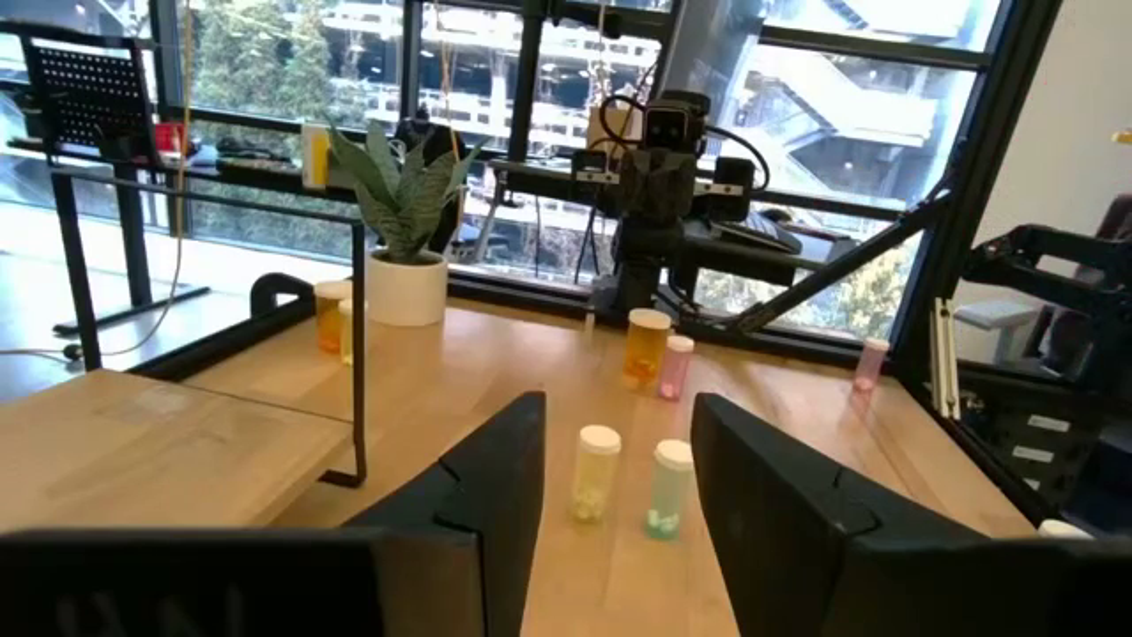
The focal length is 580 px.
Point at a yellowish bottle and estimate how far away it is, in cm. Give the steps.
Pixel: (598, 441)
Edge pixels: (590, 520), (601, 427)
Apparent size = sqrt((601 - 590)**2 + (520 - 427)**2) = 94 px
True size ~ 6.5 cm
Depth = focal length * true size / apparent size = 580 * 6.5 / 94 = 40.1 cm
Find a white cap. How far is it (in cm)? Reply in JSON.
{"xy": [674, 450], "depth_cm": 36.8}
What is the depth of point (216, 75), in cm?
290.3
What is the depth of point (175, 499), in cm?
28.9
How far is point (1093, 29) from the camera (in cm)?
103.4
